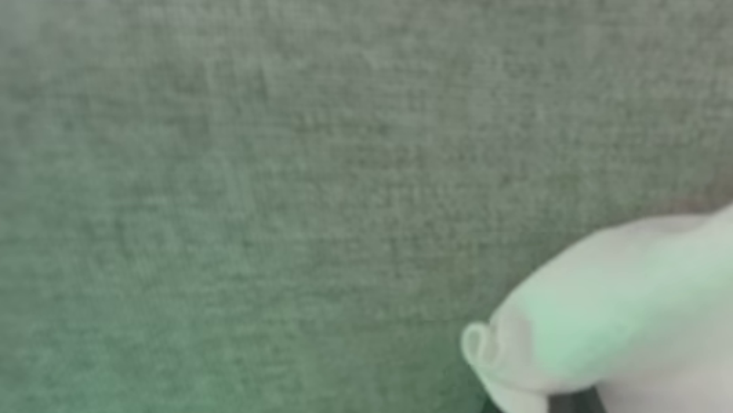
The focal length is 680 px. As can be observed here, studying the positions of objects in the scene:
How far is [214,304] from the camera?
80 millimetres

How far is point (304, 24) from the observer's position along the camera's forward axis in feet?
0.241

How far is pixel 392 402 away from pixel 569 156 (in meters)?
0.035

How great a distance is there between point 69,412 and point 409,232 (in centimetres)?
4.4

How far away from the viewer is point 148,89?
3.03 inches

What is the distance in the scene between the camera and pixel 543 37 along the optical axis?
0.228ft

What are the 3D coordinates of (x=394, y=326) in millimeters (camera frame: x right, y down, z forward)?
(3, 14, 78)

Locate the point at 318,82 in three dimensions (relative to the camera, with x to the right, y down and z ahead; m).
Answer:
(-0.004, -0.013, 0.074)

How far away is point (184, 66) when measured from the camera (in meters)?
0.076

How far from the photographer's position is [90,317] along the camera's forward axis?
3.26 inches

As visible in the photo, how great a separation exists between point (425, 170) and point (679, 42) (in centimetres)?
3.0

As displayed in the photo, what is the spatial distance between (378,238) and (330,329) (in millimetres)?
12

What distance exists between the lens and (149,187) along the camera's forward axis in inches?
3.10

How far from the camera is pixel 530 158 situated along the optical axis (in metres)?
0.072

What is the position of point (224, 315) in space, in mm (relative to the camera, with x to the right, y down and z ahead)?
(-15, 12, 80)

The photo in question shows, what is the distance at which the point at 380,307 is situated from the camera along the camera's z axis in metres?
0.078
